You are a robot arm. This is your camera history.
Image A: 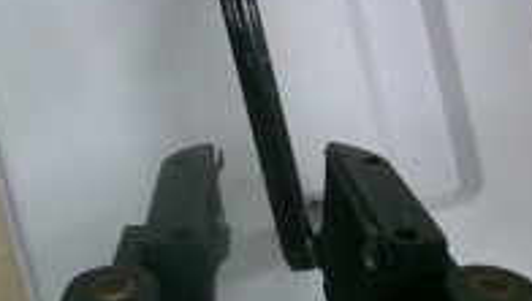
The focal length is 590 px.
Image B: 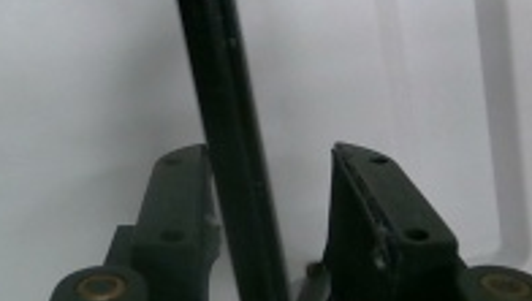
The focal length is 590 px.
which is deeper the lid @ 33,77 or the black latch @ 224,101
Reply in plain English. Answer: The lid.
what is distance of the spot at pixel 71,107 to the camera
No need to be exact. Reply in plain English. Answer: The spot at pixel 71,107 sits about 15cm away.
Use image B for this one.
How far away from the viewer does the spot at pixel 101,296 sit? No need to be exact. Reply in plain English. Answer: Roughly 7cm.
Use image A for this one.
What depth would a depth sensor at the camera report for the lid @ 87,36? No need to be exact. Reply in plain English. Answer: Looks like 17cm.
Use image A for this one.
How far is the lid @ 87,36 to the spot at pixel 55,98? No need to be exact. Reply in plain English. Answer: Around 2cm.
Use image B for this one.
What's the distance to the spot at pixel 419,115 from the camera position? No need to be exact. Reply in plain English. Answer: 17cm, roughly.
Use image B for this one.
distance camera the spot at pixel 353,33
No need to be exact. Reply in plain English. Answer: About 16cm from the camera.
